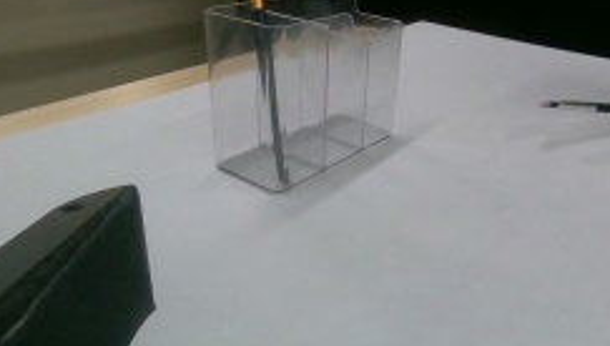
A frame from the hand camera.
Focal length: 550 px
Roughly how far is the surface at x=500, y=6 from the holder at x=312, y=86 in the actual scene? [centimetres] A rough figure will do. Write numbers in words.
one hundred nine centimetres
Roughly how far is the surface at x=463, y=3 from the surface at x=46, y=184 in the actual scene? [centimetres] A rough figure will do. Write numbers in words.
one hundred twenty centimetres
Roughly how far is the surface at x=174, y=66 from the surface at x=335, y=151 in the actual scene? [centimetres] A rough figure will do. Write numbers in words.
one hundred sixty-four centimetres
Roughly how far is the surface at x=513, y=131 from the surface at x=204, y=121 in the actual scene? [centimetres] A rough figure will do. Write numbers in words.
twenty-four centimetres
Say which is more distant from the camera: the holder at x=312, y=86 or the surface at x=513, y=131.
the surface at x=513, y=131
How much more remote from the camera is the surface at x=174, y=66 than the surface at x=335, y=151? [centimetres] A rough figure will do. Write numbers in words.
one hundred fifty-four centimetres
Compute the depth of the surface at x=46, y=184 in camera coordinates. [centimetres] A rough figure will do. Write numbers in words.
thirty-four centimetres
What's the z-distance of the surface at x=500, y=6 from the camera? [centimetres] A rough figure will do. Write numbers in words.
one hundred twenty-five centimetres
